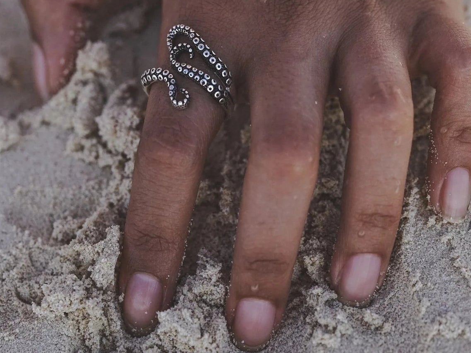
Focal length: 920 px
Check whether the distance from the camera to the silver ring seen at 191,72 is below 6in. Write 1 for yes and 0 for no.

0

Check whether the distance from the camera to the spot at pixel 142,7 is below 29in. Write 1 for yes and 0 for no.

1

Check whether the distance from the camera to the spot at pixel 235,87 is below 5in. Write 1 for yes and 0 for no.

0

